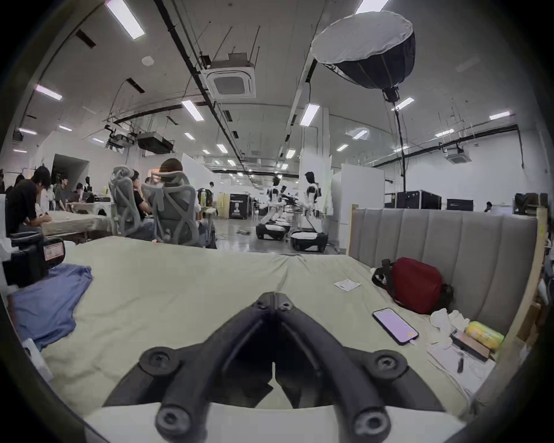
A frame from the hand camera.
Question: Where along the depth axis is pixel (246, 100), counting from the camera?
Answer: 5.095 m.

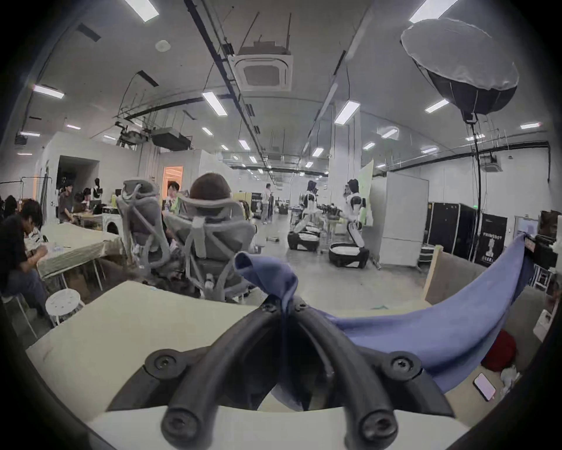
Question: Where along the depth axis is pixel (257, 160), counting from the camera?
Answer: 7.544 m.

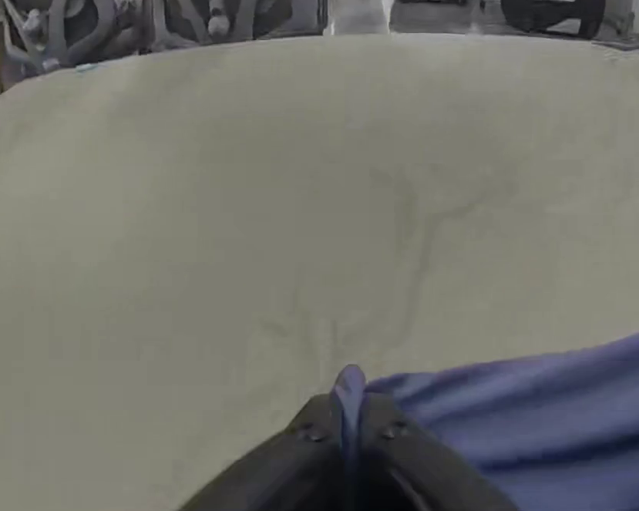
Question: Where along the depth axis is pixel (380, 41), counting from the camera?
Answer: 0.812 m.

